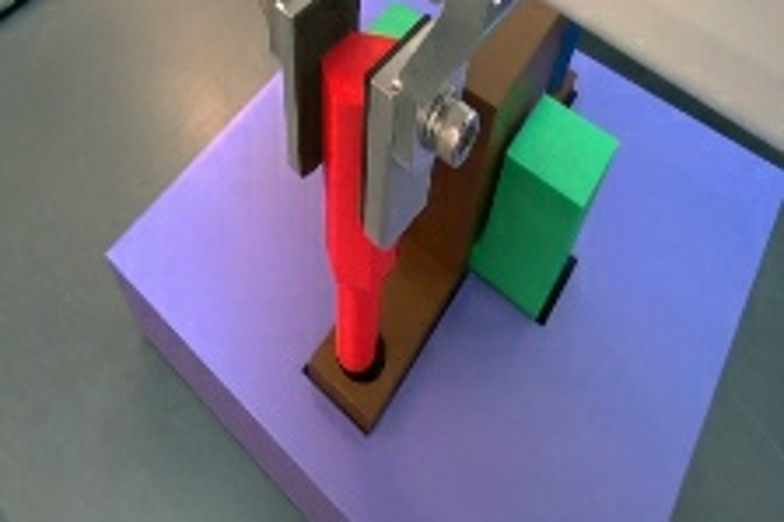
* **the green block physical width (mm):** 31
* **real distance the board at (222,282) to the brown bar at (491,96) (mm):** 126
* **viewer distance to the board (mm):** 238
